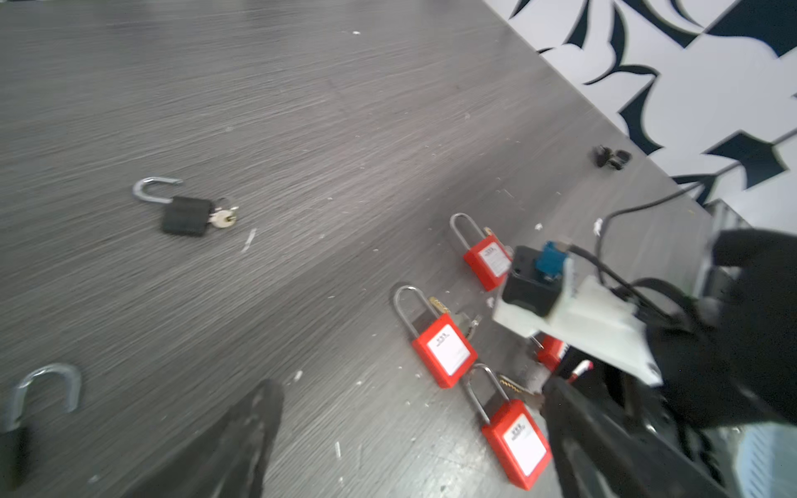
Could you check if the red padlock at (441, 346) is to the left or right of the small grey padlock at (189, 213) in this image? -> right
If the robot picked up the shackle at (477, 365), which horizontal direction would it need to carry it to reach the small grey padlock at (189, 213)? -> left
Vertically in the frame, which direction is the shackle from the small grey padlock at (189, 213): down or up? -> down
